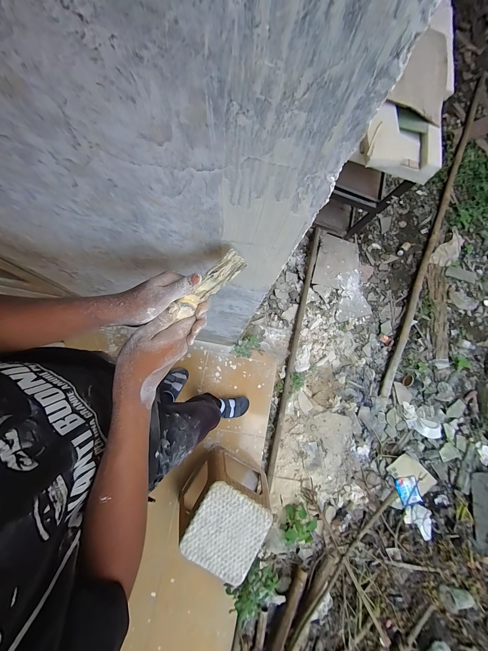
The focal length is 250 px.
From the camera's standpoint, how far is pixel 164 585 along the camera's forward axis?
1126 mm

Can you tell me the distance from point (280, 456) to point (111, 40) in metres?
1.476

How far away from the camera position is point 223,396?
1303mm

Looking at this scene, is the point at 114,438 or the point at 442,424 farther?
the point at 442,424

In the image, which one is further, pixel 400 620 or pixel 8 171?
pixel 400 620

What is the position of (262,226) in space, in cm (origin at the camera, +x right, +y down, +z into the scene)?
(1.9, -10.3, 25.4)

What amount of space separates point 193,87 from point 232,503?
1129mm

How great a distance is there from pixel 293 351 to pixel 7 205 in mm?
1309

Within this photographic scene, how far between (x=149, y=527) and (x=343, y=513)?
954 millimetres

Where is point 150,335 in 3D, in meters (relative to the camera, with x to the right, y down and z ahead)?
(-0.114, 0.012, 0.300)

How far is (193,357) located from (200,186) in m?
1.171

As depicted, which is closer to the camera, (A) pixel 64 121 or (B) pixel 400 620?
(A) pixel 64 121

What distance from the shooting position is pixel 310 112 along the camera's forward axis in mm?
142

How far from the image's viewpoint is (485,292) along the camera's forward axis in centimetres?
155.5

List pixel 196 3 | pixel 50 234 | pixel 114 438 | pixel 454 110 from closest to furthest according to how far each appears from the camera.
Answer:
pixel 196 3 → pixel 114 438 → pixel 50 234 → pixel 454 110

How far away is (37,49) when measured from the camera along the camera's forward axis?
0.136 meters

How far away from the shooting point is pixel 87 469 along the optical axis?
0.301 metres

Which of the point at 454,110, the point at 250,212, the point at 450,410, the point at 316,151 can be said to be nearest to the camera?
the point at 316,151

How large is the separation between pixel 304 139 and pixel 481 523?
1906 millimetres

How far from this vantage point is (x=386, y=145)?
982 mm

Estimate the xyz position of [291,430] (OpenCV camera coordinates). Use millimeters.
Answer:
(261, 582, 1355)

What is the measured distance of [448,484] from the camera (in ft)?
4.232

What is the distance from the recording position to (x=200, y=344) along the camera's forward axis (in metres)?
1.335
